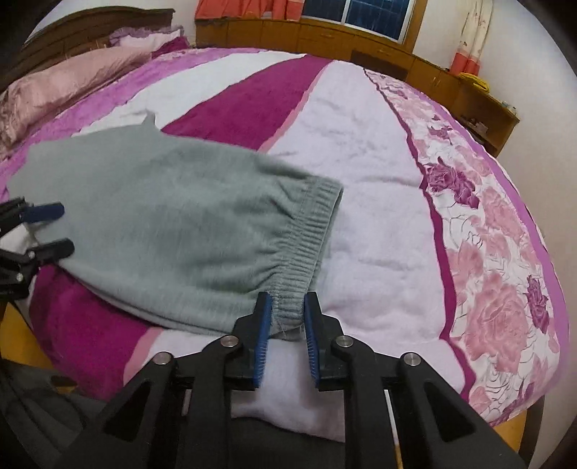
- Say the depth of the elastic waistband at (309,231). [inches]
- 5.9 inches
- Say the depth of the spot at (220,289). [inches]
- 5.2 inches
- Say the depth of the bed at (379,187). [inches]
- 8.7 inches
- Say the depth of the spot at (134,283). [inches]
- 4.7 inches
- Say the depth of the spot at (387,209). [inches]
- 8.0 inches
- Say the depth of the spot at (215,91). [inches]
- 14.7 inches
- Determine whether the spot at (274,79) is positioned at a distance of less than 29 inches from the camera. Yes or no?
- Yes
